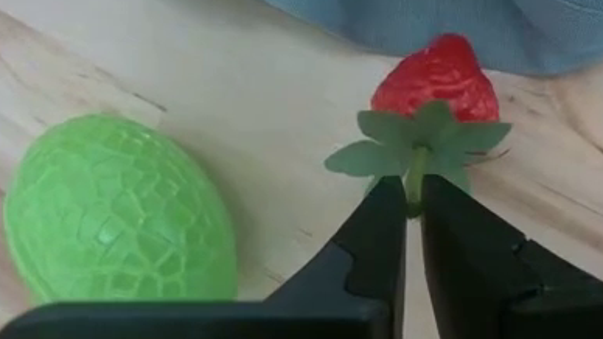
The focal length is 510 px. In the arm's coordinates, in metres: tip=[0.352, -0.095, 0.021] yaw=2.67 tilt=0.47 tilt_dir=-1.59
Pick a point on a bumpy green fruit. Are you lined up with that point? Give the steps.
Bumpy green fruit: pixel (121, 215)
Going straight down, the gripper lands at: (427, 181)
Error right in the picture ~ -0.064 m
Error up in the picture ~ -0.006 m
Picture right, in the arm's axes = (cos(yaw), sin(yaw)) = (cos(2.67), sin(2.67)) = (-0.891, 0.454)
Picture up, in the arm's axes = (-sin(yaw), cos(yaw)) = (-0.454, -0.891)
Move = error right * picture right + error up * picture up = -0.064 * (-0.891, 0.454) + (-0.006) * (-0.454, -0.891) = (0.060, -0.024) m
Target = tip + move = (0.352, -0.095) + (0.060, -0.024) = (0.412, -0.119) m
Distance to move = sqrt(0.060**2 + (-0.024)**2) = 0.065 m
Lined up (within 0.02 m)? 0.065 >= 0.02, so no
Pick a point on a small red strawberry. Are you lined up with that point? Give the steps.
Small red strawberry: pixel (439, 76)
Going straight down, the gripper lands at: (427, 181)
Error right in the picture ~ 0.006 m
Error up in the picture ~ 0.026 m
Picture right, in the arm's axes = (cos(yaw), sin(yaw)) = (cos(2.67), sin(2.67)) = (-0.891, 0.454)
Picture up, in the arm's axes = (-sin(yaw), cos(yaw)) = (-0.454, -0.891)
Move = error right * picture right + error up * picture up = 0.006 * (-0.891, 0.454) + 0.026 * (-0.454, -0.891) = (-0.017, -0.020) m
Target = tip + move = (0.352, -0.095) + (-0.017, -0.020) = (0.335, -0.115) m
Distance to move = sqrt((-0.017)**2 + (-0.020)**2) = 0.026 m
Lined up (within 0.02 m)? 0.026 >= 0.02, so no
